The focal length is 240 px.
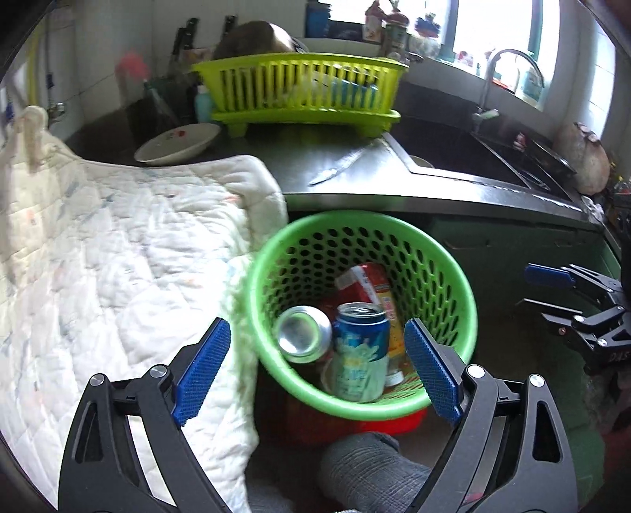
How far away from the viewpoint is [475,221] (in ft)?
1.253

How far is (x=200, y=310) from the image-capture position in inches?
7.47

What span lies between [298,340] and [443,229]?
31.7 centimetres

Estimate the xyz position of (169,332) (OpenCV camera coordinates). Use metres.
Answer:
(-0.124, 0.065, 0.169)

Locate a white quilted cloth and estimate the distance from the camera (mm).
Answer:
[118,253], 218 mm

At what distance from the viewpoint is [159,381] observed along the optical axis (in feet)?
0.199

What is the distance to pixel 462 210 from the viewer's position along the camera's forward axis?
1.176ft

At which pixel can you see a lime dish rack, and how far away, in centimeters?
(304, 91), 38.9 centimeters

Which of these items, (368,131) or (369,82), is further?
(368,131)

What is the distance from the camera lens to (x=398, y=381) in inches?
11.77

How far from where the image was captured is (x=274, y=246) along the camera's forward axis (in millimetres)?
290

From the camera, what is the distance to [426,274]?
33.4 centimetres

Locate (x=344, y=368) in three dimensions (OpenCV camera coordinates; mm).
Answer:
(30, 123, 243)

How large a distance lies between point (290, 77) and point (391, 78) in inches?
7.72

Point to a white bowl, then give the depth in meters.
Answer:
(178, 144), 0.425 meters

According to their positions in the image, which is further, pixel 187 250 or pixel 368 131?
pixel 368 131

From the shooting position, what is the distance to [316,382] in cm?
28.4

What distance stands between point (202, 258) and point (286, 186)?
0.528ft

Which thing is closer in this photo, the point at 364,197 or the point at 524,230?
the point at 364,197

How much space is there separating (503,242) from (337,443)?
50.4 cm
